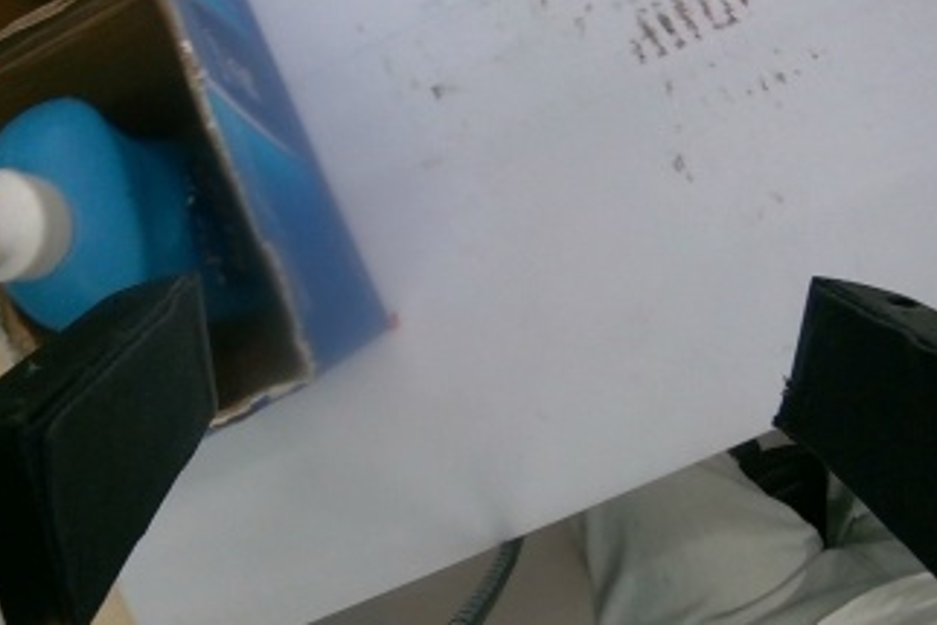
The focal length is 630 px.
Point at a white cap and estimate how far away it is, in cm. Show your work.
Position in the image: (1, 225)
Endpoints: (4, 170), (4, 280)
Span in pixels = 280 − 170 = 110 px
Physical span ≈ 3.1 cm
Depth = focal length × physical span / span in pixels = 630 × 3.1 / 110 = 17.8 cm
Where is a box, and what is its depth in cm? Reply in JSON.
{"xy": [254, 175], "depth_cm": 22.0}
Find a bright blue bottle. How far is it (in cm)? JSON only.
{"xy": [88, 225], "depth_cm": 19.5}
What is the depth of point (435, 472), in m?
0.370
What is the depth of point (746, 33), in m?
0.356
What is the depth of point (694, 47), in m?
0.358
